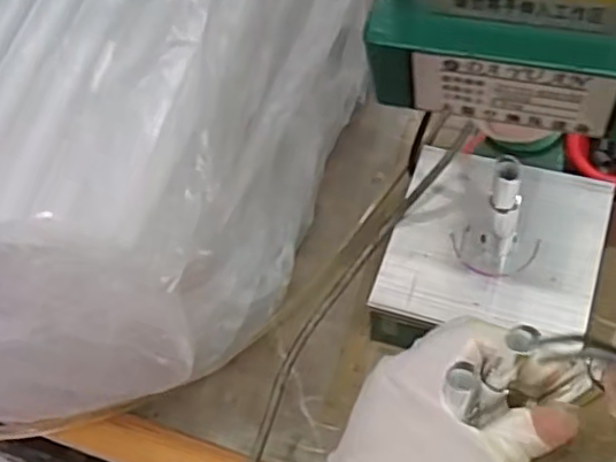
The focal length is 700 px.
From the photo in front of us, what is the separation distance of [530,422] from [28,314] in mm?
212

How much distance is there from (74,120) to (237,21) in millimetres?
94

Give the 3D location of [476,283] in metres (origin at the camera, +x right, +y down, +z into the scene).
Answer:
(0.098, 0.031, 0.404)

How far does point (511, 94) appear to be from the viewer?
22.9 centimetres

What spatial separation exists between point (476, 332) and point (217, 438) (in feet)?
0.67

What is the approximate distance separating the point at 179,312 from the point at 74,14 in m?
0.20

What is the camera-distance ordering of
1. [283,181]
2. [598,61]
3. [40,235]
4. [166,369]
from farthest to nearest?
1. [283,181]
2. [40,235]
3. [166,369]
4. [598,61]

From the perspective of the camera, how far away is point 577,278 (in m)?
0.40

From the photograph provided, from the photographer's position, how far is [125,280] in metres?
0.29

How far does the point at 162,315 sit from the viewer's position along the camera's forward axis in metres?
0.29

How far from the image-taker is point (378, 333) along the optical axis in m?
0.42

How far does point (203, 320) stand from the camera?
39.5cm

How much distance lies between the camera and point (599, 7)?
0.21 m

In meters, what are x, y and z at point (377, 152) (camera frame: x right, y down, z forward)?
(0.052, -0.058, 0.517)

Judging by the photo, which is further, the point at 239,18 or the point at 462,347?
the point at 239,18

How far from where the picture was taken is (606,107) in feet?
0.72

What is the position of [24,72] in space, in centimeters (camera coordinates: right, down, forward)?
(-15.1, -8.4, 37.8)

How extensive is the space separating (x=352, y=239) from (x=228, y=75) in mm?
167

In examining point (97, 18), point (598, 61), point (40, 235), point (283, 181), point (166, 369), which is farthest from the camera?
point (283, 181)

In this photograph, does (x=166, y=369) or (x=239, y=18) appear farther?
(x=239, y=18)

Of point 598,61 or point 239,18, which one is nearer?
point 598,61

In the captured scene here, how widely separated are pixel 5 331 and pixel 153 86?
0.14 metres

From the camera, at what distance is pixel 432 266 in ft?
1.35
